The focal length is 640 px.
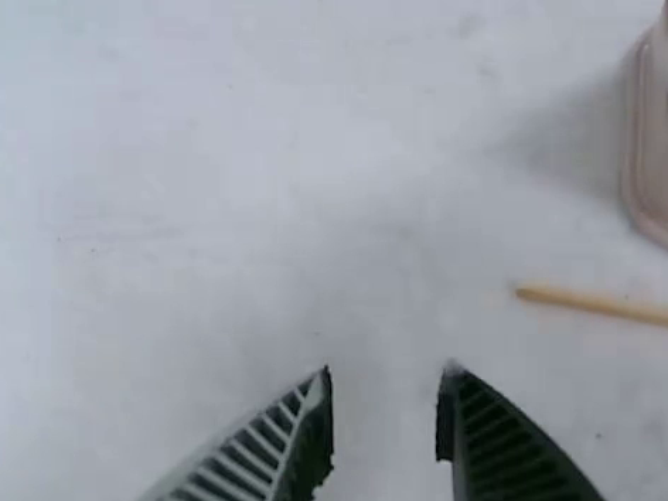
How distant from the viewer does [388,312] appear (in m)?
0.18

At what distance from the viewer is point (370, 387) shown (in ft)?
0.57

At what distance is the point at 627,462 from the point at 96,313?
150 millimetres

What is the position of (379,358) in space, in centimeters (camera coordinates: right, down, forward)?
(1.3, 3.0, 17.6)

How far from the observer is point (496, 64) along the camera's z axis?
19.3 centimetres

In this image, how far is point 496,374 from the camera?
167 millimetres

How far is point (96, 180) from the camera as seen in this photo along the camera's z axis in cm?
20.3

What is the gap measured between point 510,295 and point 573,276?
0.02m

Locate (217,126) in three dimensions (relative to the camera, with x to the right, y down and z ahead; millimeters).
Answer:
(-36, -39, 202)

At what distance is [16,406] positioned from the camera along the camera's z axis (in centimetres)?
18.9

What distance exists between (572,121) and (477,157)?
0.094 feet

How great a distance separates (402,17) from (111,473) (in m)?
0.16

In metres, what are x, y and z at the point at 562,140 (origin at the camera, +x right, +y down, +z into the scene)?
(0.065, -0.031, 0.183)

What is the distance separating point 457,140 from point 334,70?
0.147 ft

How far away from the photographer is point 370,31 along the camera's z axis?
0.20 m

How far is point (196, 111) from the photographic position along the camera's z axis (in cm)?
20.5

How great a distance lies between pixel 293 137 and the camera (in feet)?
0.65
